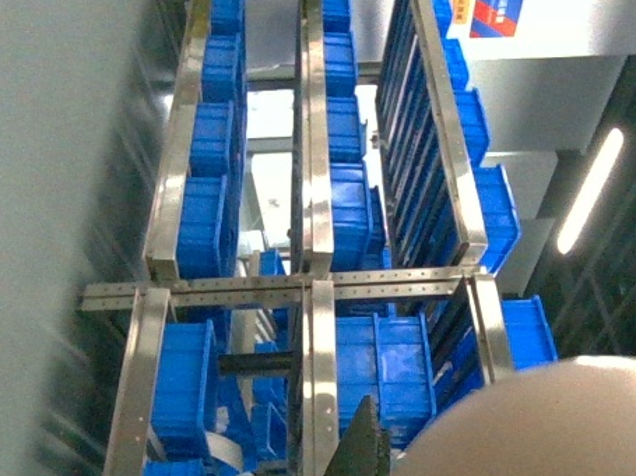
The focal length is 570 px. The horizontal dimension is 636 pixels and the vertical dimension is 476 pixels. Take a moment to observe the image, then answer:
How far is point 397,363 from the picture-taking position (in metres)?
1.768

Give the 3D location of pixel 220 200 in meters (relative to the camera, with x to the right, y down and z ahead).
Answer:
(-0.367, -0.139, 2.210)

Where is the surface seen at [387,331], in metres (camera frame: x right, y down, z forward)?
(0.231, 0.311, 1.837)

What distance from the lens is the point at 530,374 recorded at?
0.244ft

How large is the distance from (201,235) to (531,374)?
6.788 ft

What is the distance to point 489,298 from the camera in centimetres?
182.7

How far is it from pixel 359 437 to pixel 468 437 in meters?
0.028

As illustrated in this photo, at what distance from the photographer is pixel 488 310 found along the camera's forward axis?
5.924 ft

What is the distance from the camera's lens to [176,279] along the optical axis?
209.2 centimetres

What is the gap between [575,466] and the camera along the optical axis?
0.059 metres

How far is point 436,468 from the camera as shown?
6.8cm

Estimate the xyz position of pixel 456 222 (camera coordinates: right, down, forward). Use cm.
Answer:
(50.8, -5.5, 205.2)

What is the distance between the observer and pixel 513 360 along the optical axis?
1.703 metres

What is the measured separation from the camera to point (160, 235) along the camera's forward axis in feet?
6.714
